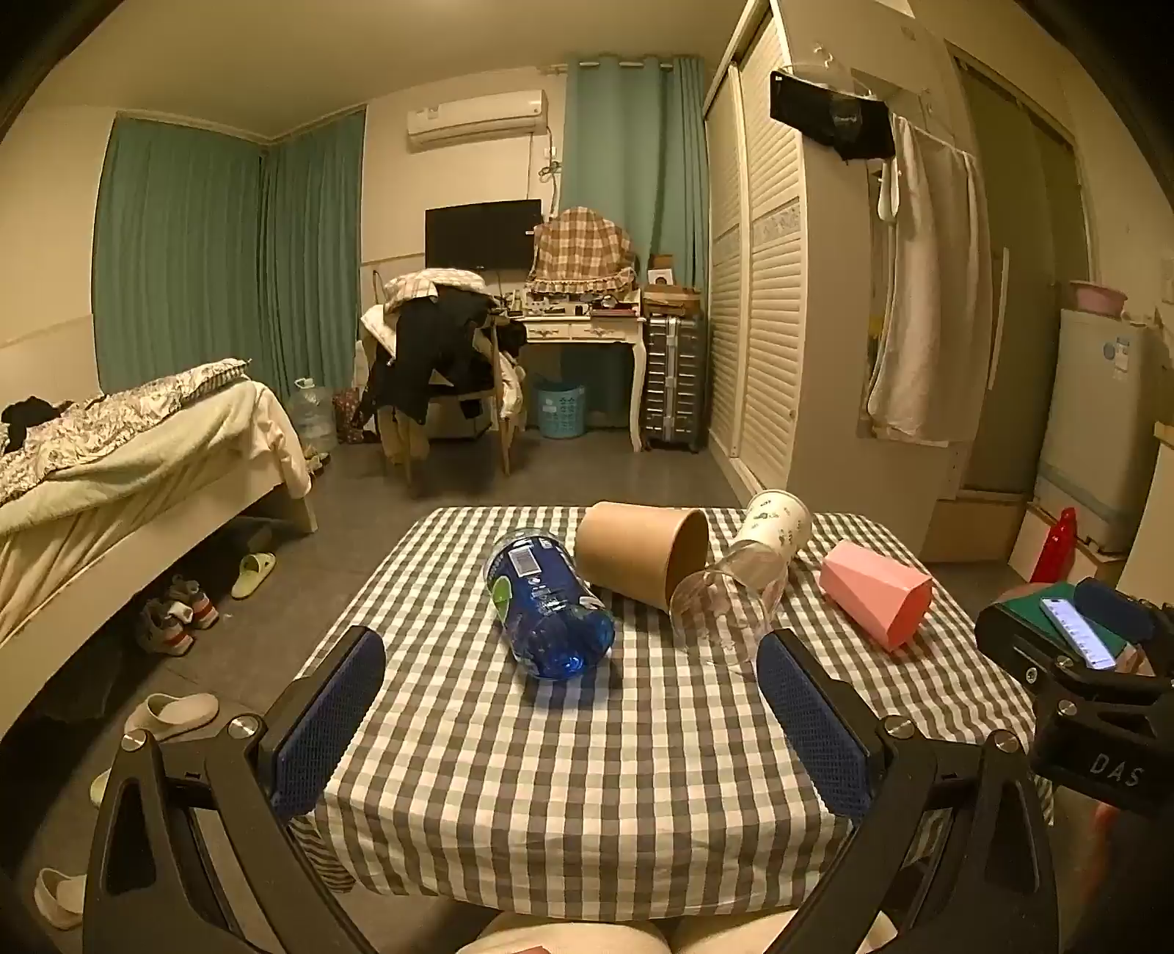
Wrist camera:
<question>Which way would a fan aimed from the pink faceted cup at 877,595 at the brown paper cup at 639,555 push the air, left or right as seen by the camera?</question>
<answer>left</answer>
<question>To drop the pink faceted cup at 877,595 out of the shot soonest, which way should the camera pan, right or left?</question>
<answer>left</answer>
